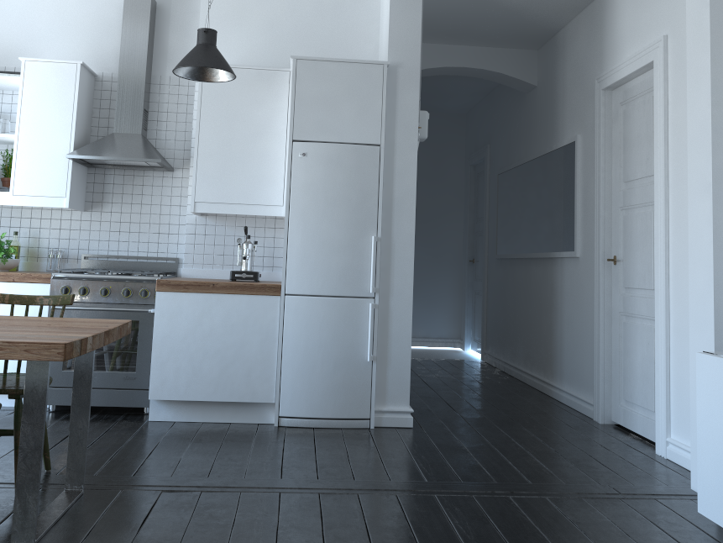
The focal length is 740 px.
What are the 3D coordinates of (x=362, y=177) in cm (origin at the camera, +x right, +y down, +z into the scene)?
(1, -61, 478)

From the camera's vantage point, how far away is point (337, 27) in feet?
17.9

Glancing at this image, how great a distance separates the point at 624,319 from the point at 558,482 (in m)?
1.69

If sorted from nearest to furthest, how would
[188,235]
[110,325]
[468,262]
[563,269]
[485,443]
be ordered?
[110,325], [485,443], [188,235], [563,269], [468,262]

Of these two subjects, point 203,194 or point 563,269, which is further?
point 563,269

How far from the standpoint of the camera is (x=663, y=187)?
4.34 m

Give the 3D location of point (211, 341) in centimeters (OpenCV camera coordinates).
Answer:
(-94, 43, 473)

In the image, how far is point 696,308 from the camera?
3681 millimetres

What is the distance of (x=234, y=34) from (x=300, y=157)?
4.43 ft

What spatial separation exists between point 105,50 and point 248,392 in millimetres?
2813

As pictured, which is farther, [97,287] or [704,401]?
[97,287]

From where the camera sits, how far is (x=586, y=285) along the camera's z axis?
5595 mm

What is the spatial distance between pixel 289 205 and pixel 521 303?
10.4ft

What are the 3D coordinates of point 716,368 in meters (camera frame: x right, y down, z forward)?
(1.34, 0.36, 2.87)

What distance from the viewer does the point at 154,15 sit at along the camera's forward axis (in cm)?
543

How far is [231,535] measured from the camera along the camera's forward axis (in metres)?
2.91

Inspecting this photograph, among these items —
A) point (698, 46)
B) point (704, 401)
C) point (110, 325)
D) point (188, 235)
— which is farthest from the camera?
point (188, 235)

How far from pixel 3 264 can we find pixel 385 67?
2.89m

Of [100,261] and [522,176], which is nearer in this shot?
[100,261]

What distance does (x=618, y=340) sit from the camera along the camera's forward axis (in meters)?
5.17

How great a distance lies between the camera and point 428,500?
3.42m

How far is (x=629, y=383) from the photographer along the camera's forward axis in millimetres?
5001

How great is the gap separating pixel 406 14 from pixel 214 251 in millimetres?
2174
